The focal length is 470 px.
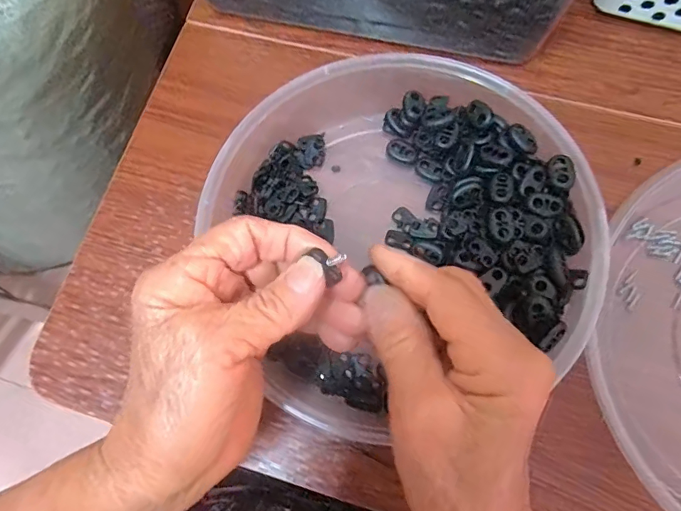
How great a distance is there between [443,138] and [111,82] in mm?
428

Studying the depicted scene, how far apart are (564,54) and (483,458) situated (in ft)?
1.021

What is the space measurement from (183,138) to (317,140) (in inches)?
3.60

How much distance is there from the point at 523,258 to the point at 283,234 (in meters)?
0.144

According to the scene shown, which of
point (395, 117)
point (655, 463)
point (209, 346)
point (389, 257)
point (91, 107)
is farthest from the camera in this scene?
point (91, 107)

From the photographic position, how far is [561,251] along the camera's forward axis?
10.55 inches

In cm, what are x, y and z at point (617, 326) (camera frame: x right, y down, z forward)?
(16.7, 4.3, 28.7)

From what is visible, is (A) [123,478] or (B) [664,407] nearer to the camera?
(A) [123,478]

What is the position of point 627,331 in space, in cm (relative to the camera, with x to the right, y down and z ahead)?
(17.2, 4.5, 28.5)

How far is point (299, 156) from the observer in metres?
0.319

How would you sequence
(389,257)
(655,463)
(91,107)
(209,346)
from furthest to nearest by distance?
(91,107), (655,463), (389,257), (209,346)

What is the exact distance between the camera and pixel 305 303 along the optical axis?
0.195 metres

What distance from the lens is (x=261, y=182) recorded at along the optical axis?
303 millimetres

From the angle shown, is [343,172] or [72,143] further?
[72,143]

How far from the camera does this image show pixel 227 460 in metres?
0.198

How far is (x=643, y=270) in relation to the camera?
0.971 feet

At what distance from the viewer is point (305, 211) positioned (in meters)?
0.312

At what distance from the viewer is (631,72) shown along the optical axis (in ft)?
1.118

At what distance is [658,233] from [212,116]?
0.302 meters

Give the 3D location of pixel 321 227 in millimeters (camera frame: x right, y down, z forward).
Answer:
(-13, -18, 310)

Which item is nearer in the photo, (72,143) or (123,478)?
(123,478)

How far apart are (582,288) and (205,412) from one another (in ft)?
0.679

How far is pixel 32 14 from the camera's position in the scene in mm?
432
